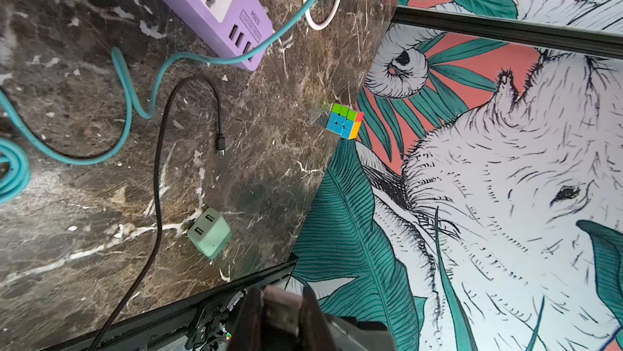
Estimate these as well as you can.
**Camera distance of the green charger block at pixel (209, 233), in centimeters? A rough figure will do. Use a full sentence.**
Looking through the camera, the green charger block at pixel (209, 233) is about 29 cm away.

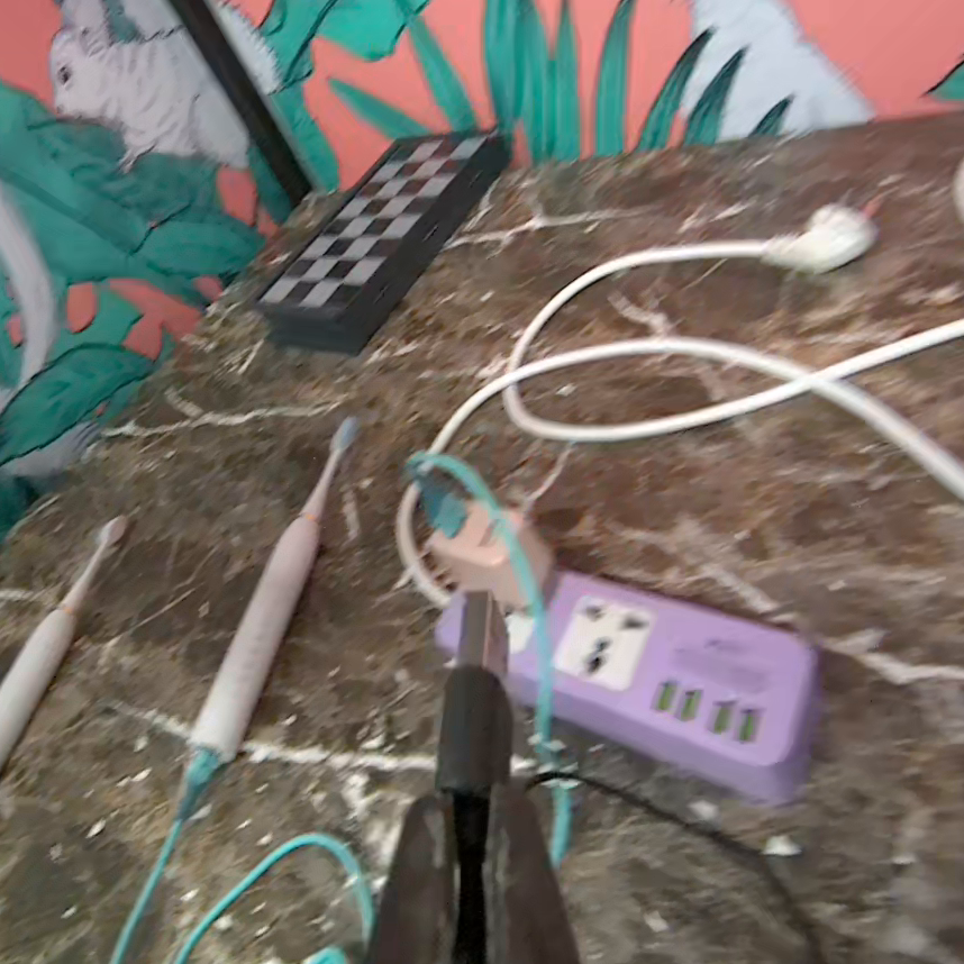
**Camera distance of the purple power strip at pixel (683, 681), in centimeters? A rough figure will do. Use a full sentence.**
Looking through the camera, the purple power strip at pixel (683, 681) is about 29 cm away.

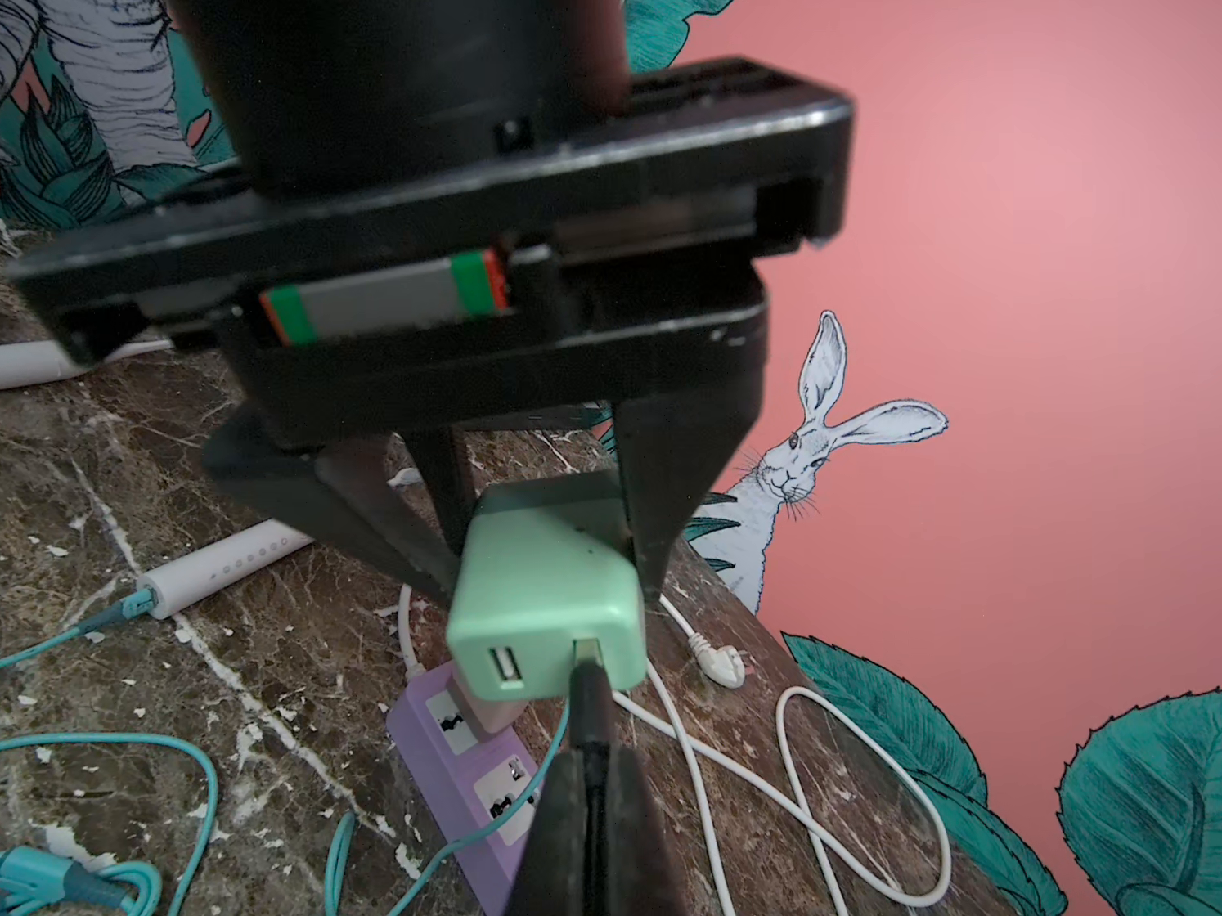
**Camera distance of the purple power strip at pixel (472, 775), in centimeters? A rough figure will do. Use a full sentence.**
Looking through the camera, the purple power strip at pixel (472, 775) is about 29 cm away.

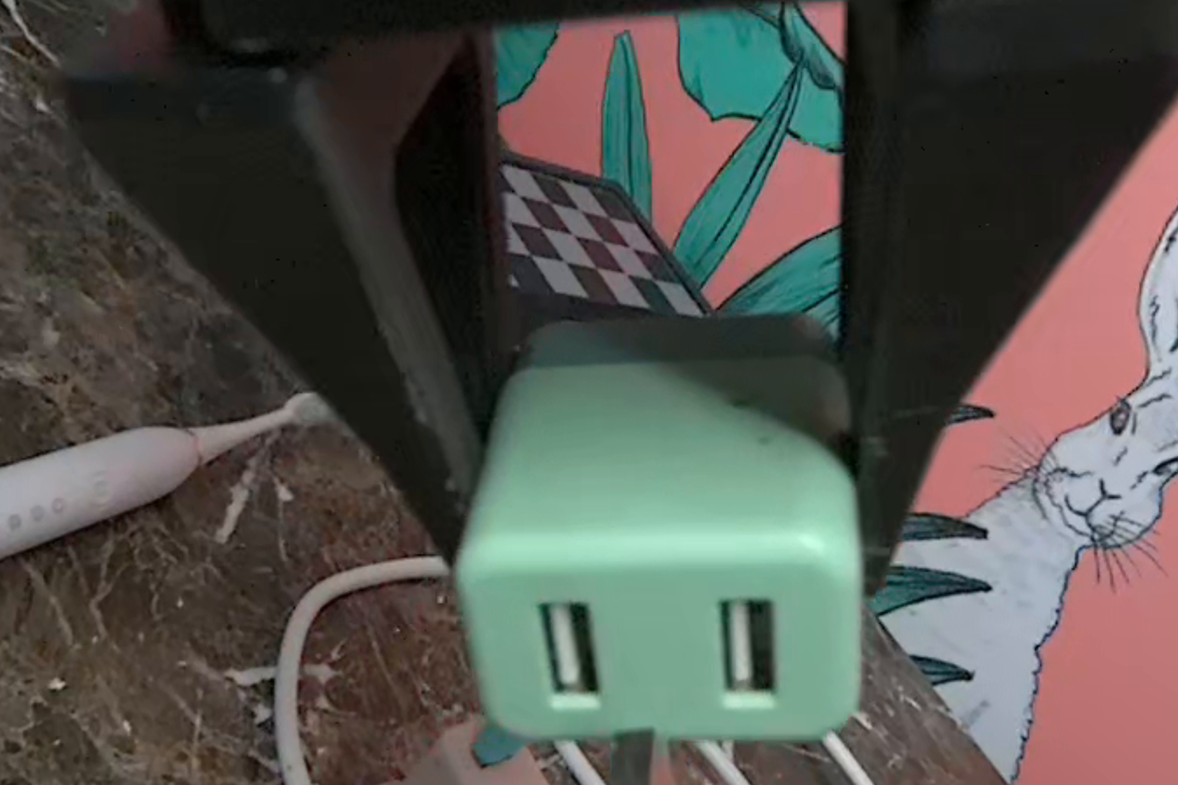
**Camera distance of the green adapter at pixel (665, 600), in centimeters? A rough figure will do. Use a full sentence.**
Looking through the camera, the green adapter at pixel (665, 600) is about 11 cm away.

